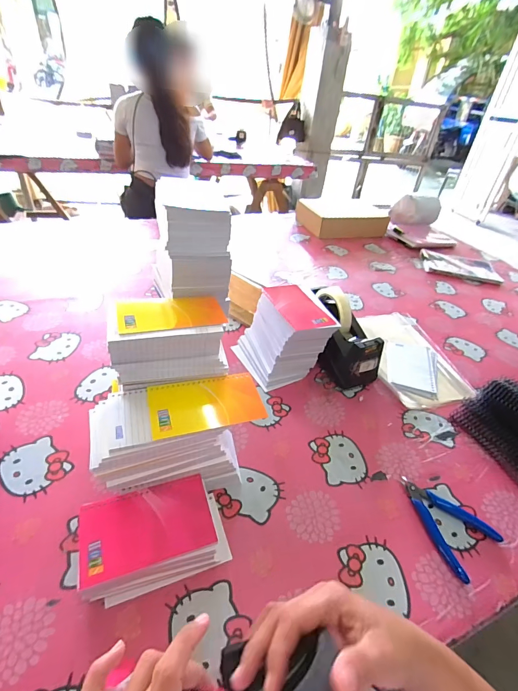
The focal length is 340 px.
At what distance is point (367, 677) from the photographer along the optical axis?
20.5cm

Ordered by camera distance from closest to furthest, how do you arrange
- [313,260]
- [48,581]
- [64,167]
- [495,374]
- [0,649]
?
[0,649], [48,581], [495,374], [313,260], [64,167]

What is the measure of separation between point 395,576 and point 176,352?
36.0 cm

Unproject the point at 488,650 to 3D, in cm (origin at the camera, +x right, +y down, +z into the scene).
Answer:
(67.7, 90.0, 101.3)

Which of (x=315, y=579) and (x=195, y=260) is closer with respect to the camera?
(x=315, y=579)

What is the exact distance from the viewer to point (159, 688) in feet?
0.700

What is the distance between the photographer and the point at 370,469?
0.489 m

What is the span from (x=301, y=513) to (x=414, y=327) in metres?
0.509

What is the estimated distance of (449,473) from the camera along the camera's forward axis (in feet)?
1.627

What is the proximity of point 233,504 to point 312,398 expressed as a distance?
0.220 meters

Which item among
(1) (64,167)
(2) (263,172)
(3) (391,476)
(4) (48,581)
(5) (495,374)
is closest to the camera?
(4) (48,581)

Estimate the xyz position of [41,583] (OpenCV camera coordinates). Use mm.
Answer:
(-221, 242, 348)

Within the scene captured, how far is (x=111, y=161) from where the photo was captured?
1783 millimetres

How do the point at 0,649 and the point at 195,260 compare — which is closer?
the point at 0,649

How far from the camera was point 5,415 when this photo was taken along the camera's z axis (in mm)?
494

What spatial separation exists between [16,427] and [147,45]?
1.538 meters

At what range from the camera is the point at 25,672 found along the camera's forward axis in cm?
29.9

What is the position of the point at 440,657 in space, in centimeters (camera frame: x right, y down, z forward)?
(13.3, 22.8, 25.1)

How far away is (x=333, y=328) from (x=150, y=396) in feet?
1.025

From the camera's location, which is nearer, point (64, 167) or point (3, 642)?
point (3, 642)

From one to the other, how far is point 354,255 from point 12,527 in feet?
3.374

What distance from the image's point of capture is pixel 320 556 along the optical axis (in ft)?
1.288

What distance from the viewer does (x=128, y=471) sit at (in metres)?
0.366
